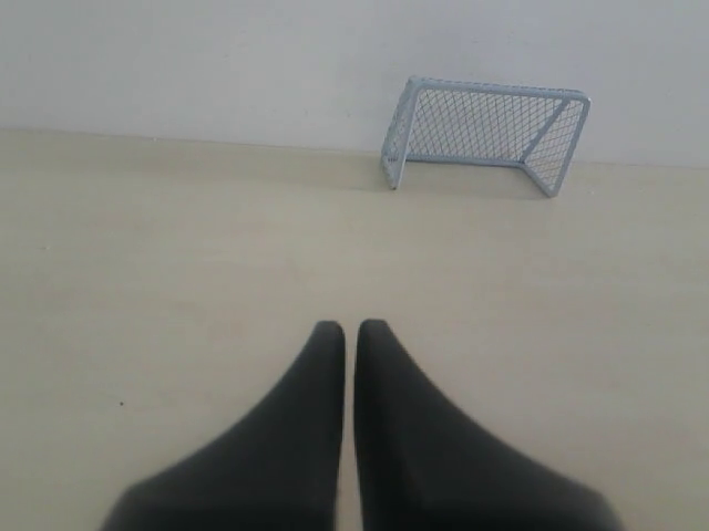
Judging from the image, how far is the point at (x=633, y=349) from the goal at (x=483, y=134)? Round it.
36 cm
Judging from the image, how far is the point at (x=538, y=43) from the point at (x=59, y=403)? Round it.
63 cm
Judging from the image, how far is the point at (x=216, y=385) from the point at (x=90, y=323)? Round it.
11 cm
